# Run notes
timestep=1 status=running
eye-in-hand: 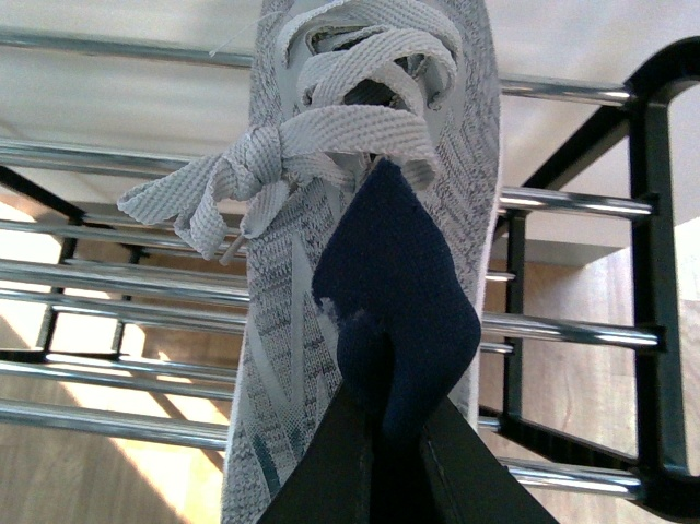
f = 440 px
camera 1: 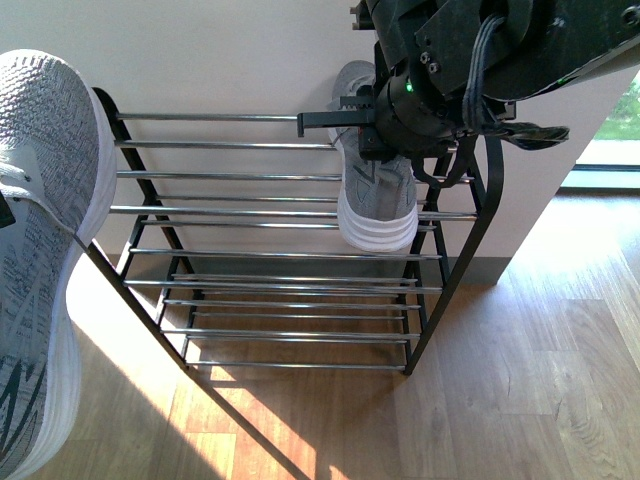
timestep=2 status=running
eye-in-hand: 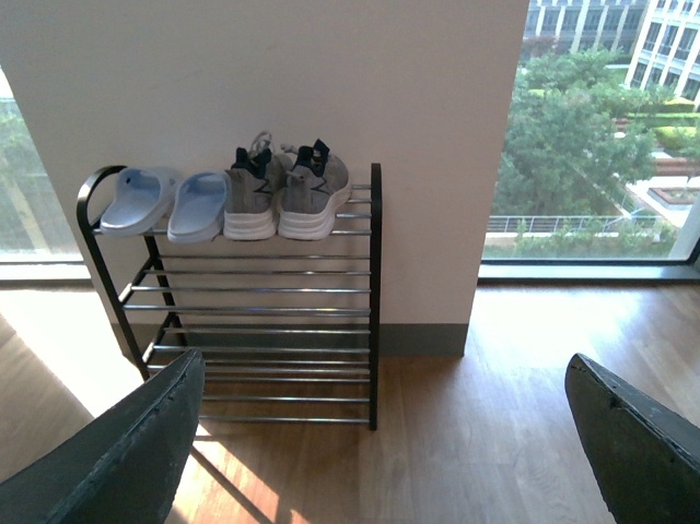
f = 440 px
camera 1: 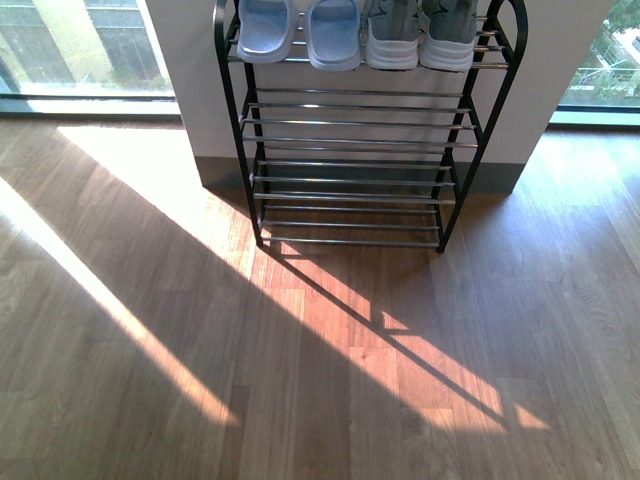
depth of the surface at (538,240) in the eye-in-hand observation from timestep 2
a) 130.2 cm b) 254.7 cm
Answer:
a
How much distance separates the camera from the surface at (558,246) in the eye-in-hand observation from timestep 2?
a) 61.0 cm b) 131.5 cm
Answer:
b
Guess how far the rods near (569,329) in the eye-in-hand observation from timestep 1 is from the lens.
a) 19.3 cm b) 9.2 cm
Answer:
a
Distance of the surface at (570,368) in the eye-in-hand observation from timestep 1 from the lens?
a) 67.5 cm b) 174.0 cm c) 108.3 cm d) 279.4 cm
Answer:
a
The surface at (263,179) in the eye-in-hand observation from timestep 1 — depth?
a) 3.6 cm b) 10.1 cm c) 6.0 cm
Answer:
b
